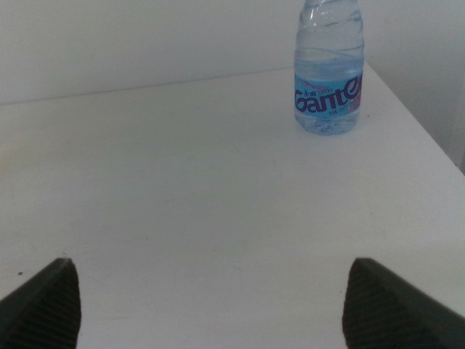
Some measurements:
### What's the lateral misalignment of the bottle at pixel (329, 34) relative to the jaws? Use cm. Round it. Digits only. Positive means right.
12

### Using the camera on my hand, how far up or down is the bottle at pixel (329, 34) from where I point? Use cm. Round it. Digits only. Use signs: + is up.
6

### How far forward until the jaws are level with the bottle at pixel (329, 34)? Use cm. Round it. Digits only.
32

